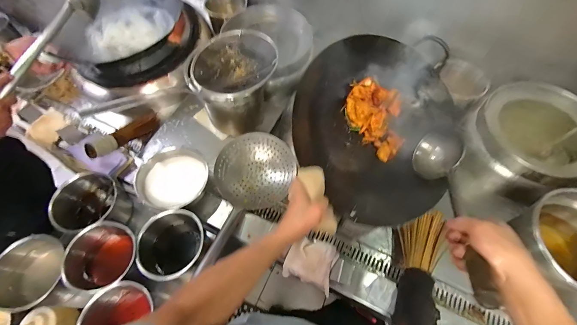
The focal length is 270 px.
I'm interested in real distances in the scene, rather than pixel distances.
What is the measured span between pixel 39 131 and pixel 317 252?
0.891 meters

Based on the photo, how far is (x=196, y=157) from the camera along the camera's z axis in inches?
29.27

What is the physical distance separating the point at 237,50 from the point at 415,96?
1.685ft

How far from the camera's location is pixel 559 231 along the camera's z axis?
69.7 centimetres

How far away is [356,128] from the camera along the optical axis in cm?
72.1

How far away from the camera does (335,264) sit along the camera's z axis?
66.5 centimetres

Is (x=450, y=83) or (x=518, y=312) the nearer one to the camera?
(x=518, y=312)

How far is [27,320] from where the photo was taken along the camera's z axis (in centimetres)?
49.6

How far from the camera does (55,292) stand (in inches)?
24.04

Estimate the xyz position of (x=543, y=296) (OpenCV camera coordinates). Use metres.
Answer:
(0.272, 0.143, 0.288)

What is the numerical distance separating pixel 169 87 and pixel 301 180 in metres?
0.685

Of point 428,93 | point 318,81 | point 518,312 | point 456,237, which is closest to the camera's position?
point 518,312

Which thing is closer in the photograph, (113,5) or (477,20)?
(477,20)

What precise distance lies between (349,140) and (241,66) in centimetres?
37.8

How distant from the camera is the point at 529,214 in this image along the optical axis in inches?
24.43

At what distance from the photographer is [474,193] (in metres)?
0.860

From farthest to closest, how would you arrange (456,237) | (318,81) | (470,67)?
(470,67), (318,81), (456,237)

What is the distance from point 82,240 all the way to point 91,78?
58.8 centimetres

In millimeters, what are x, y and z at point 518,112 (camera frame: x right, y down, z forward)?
(674, -146, 791)

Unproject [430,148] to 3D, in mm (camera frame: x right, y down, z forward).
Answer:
(354, -34, 672)

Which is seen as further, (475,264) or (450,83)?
(450,83)

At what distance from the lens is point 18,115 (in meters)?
0.840

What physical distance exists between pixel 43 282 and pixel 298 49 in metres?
1.024
